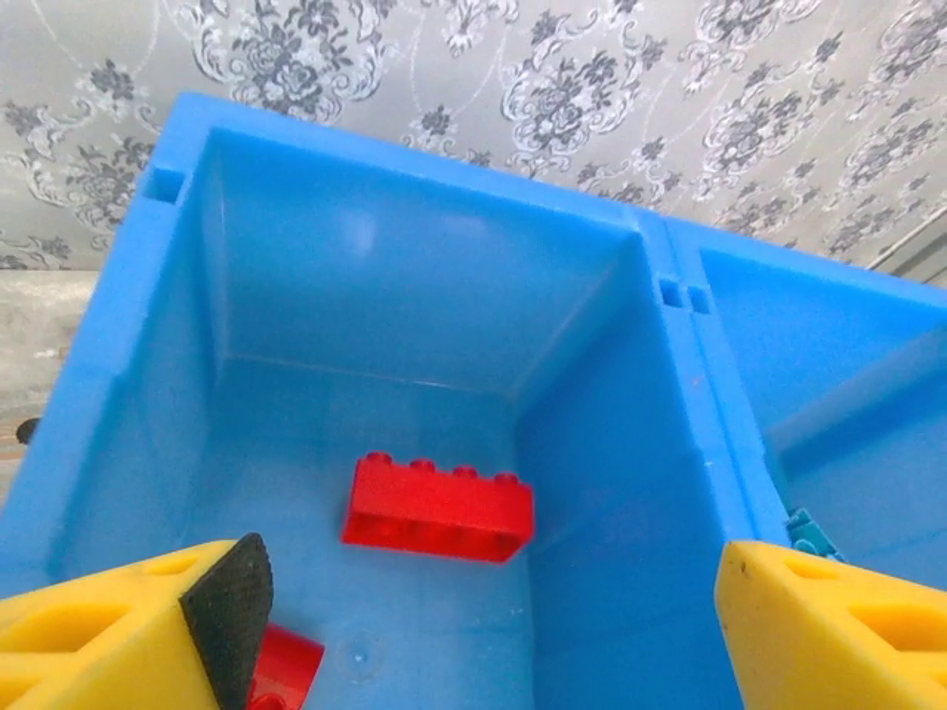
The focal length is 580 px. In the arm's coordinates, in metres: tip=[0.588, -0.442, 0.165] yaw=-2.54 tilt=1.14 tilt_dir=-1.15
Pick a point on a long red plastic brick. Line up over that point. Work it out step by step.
Long red plastic brick: pixel (440, 511)
Where the gripper would land: (350, 687)
Offset right in the picture ≈ 0.018 m
Offset up in the picture ≈ 0.051 m
Picture right, in the arm's axes = (cos(yaw), sin(yaw)) = (cos(-2.54), sin(-2.54)) = (-0.824, -0.566)
Picture up, in the arm's axes = (-sin(yaw), cos(yaw)) = (0.566, -0.824)
Move = offset right × picture right + offset up × picture up = 0.018 × (-0.824, -0.566) + 0.051 × (0.566, -0.824) = (0.014, -0.052) m
Goal = tip + move = (0.588, -0.442) + (0.014, -0.052) = (0.602, -0.494) m
Length of the move = √(0.014² + (-0.052)²) = 0.054 m
Lined up already (within 0.02 m)? 0.054 ≥ 0.02, so no
